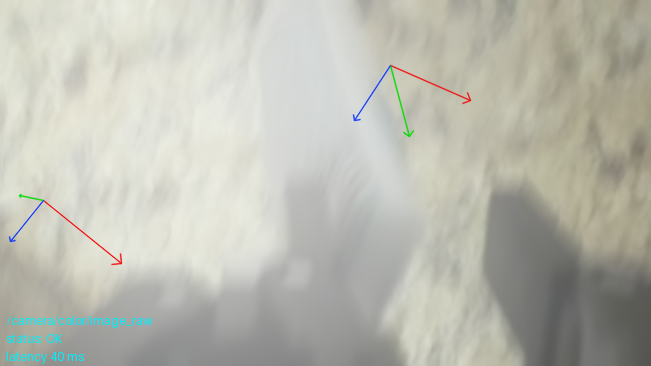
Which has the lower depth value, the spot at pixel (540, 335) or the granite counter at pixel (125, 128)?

spot at pixel (540, 335)

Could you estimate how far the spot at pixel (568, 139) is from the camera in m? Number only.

0.353

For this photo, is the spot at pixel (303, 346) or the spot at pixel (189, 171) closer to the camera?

spot at pixel (303, 346)

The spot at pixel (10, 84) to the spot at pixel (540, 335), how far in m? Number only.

0.252

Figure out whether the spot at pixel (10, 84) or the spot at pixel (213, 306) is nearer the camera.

spot at pixel (213, 306)

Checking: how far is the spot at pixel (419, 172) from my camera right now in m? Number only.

0.357

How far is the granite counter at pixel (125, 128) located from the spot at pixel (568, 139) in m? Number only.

0.181

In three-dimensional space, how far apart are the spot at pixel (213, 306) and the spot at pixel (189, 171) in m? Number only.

0.234

